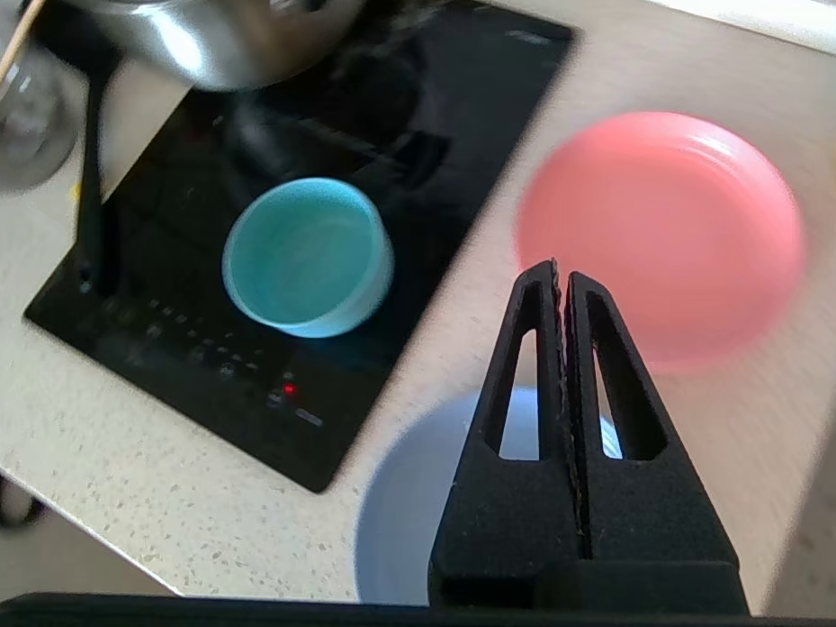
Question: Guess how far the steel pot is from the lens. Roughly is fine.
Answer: 43 centimeters.

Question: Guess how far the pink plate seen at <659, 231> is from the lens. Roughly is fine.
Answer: 45 centimeters.

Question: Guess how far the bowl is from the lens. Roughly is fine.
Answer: 46 centimeters.

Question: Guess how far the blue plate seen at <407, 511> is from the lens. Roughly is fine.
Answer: 40 centimeters.

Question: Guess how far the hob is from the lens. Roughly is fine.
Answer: 46 centimeters.

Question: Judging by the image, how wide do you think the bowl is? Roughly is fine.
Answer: 13 centimeters.

